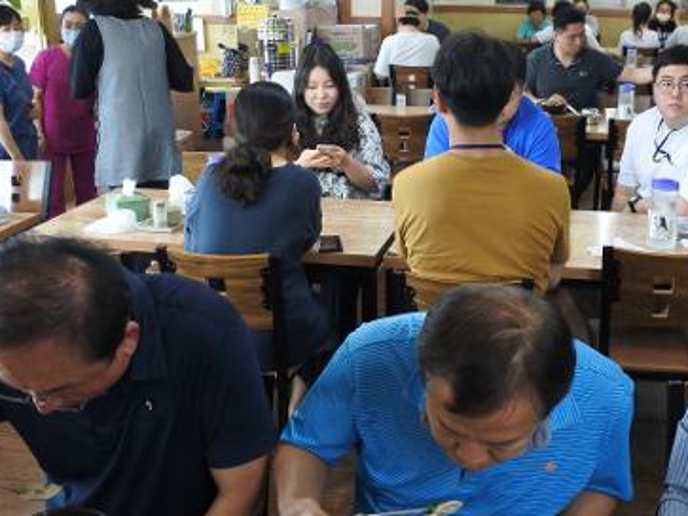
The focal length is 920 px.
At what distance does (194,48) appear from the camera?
864cm

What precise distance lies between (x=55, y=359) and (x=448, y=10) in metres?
11.2

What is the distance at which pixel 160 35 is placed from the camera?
503cm

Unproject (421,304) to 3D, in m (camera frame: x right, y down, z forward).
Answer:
(0.26, 0.16, 3.12)

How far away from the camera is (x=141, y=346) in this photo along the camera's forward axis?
1723 mm

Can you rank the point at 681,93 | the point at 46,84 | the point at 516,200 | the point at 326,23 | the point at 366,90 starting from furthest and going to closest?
the point at 326,23 > the point at 366,90 > the point at 46,84 > the point at 681,93 > the point at 516,200

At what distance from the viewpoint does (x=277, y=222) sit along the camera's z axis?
323 cm

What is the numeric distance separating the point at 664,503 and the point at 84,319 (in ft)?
3.65

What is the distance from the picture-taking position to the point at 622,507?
10.4ft

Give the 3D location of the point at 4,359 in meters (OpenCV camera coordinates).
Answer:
(-0.52, 0.16, 1.47)

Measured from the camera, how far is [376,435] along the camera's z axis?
1.72m

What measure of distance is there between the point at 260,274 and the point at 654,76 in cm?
210

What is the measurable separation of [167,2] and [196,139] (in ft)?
5.69

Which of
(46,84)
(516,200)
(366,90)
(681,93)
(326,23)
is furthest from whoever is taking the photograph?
(326,23)

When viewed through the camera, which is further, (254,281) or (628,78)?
(628,78)

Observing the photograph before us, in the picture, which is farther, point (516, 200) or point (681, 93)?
point (681, 93)

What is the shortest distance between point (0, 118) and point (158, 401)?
4.45m

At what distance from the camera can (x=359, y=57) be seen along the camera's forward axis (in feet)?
28.5

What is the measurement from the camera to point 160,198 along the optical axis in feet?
14.3

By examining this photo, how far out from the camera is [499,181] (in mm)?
2836

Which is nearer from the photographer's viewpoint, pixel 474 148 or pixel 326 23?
pixel 474 148

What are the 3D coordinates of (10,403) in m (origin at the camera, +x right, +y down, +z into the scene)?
(-0.65, 0.28, 1.85)

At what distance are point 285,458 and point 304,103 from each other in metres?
2.97
